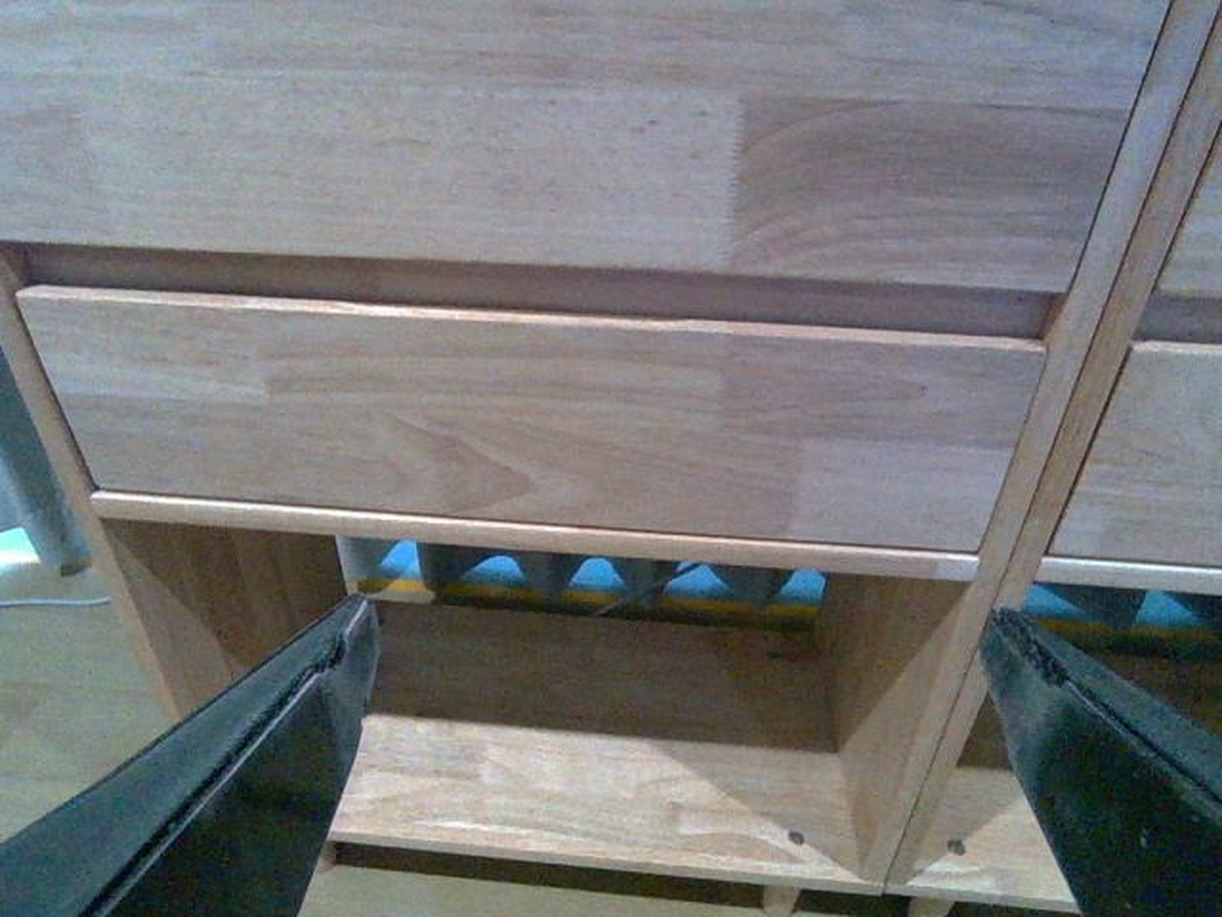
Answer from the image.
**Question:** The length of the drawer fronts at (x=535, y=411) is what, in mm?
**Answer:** Probably 543 millimeters.

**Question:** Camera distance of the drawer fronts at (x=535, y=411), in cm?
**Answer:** Its depth is about 42.0 centimeters.

